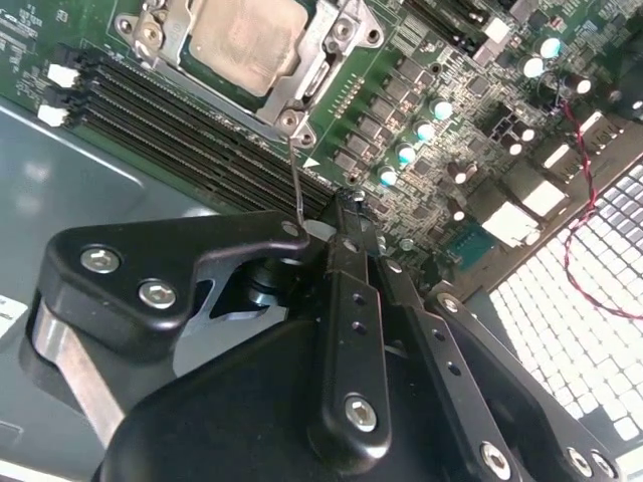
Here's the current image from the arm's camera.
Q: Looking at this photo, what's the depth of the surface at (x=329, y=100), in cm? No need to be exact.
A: About 19 cm from the camera.
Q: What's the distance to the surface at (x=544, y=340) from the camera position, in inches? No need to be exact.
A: Approximately 6 in.
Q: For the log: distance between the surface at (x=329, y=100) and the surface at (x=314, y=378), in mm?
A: Approximately 150 mm.
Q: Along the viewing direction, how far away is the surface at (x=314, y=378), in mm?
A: About 69 mm from the camera.
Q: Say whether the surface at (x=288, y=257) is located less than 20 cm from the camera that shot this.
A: yes
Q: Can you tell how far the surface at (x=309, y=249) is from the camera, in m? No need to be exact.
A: That's 0.11 m.
